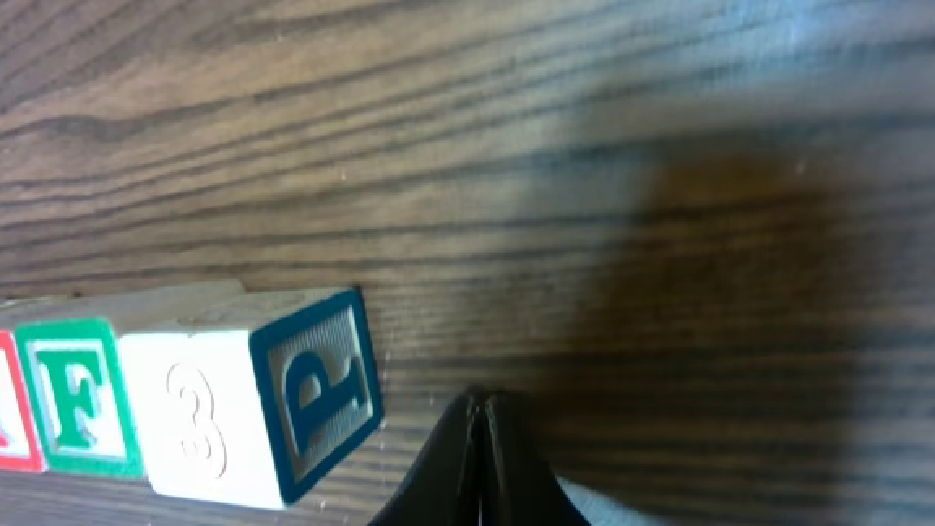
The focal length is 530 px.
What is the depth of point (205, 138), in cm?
11.5
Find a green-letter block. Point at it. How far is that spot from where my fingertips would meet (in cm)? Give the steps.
Where the fingertips would meet: at (476, 424), depth ≈ 9.5 cm
Green-letter block: at (68, 349), depth ≈ 9.4 cm
Ahead = object depth − fingertip depth = 9.4 − 9.5 = -0.1 cm
Right of the fingertips ≈ -7.3 cm
Down from the fingertips ≈ -1.3 cm
Distance = √(ahead² + right² + down²) = √((-0.1)² + (-7.3)² + (-1.3)²) = 7.4 cm
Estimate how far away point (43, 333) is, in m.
0.096
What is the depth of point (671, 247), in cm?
8.3
